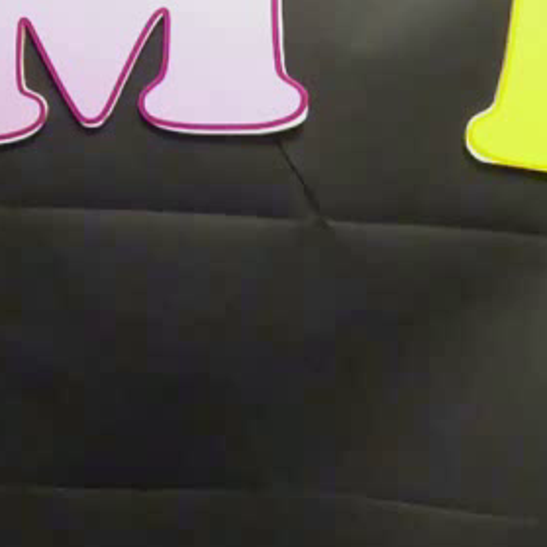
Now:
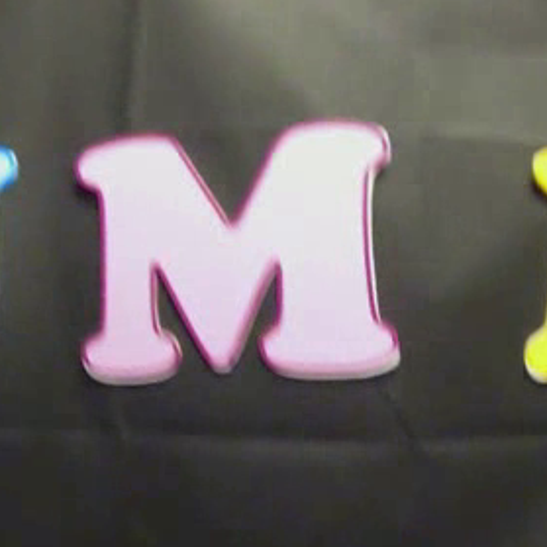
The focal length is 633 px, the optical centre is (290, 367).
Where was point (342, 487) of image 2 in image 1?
[231, 268]
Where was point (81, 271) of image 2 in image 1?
out of view
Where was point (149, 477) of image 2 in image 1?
[10, 256]
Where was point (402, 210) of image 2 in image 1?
out of view
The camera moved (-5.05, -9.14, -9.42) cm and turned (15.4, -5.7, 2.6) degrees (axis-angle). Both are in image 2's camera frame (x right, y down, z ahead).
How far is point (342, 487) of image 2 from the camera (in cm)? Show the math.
Match in image 1: (231, 268)
Lens distortion: too large to triangulate
Estimated depth ≈ 63.7 cm
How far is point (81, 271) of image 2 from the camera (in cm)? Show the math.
Match in image 1: out of view, so can't triangulate
Estimated depth ≈ 63.4 cm
